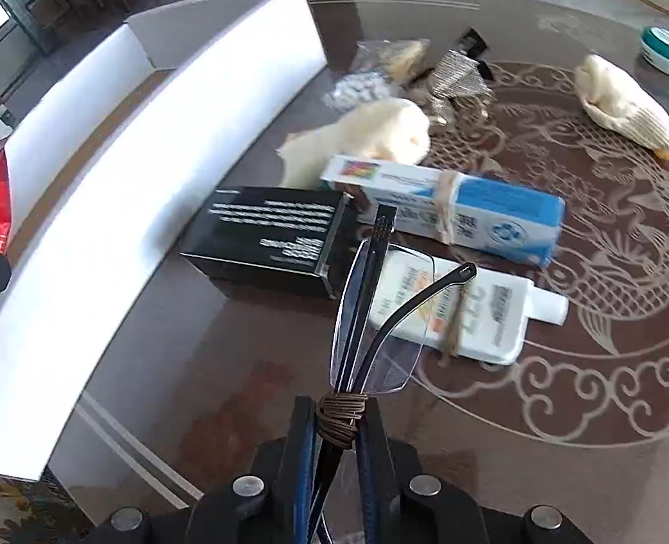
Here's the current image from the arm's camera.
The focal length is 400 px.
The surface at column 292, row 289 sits 25.5 cm from the camera.
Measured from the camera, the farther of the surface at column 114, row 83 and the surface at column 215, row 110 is the surface at column 114, row 83.
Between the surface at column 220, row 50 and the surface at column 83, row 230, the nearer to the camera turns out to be the surface at column 83, row 230.
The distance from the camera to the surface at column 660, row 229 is 21.5 cm.
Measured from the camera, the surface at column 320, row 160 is 27.0 cm away.
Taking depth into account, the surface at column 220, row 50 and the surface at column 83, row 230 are 17.2 cm apart.
